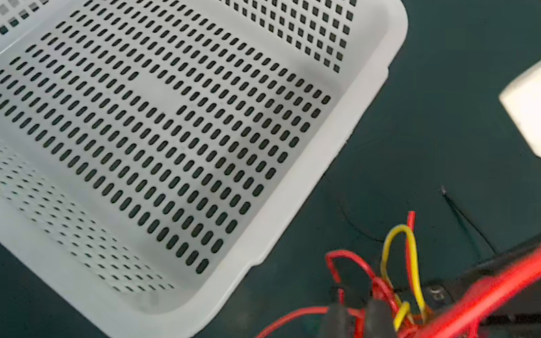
In camera coordinates, the point at (x=438, y=218) has a depth of thirty-six centimetres.
With the point at (x=539, y=147) set to zero depth, the point at (x=260, y=293) sits at twenty-one centimetres.
The point at (x=202, y=228) lies at roughly thirty-eight centimetres from the camera.
